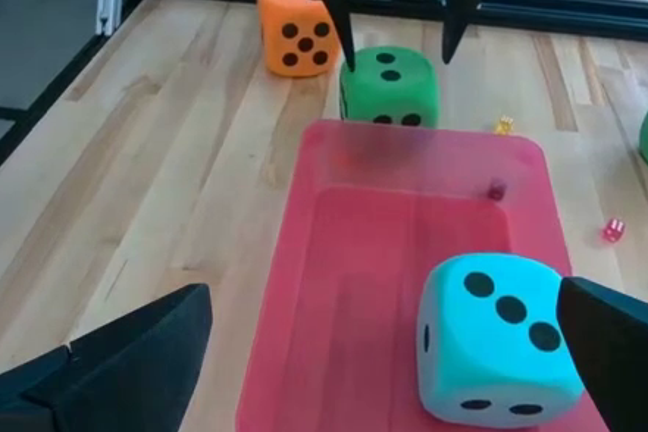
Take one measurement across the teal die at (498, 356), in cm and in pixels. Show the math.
Real size ≈ 10.1 cm
Edges: (493, 254), (503, 428)
Apparent size = √((503 − 493)² + (428 − 254)²) = 174 px
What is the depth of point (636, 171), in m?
0.454
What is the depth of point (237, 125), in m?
0.473
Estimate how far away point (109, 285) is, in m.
0.351
